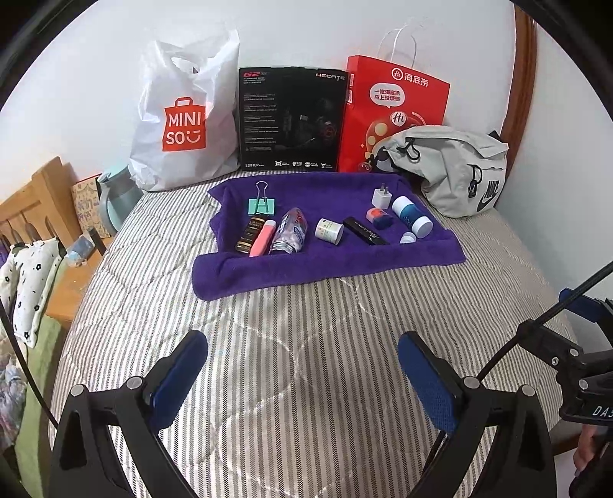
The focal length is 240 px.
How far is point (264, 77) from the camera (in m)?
0.328
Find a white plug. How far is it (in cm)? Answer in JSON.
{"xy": [382, 197], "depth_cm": 37.9}
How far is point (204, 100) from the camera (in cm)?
30.9
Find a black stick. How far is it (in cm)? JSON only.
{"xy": [364, 231], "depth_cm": 33.2}
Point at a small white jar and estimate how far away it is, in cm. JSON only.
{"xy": [328, 231], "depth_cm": 30.9}
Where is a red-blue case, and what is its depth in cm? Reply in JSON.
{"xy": [379, 217], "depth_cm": 34.6}
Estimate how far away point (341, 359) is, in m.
0.218
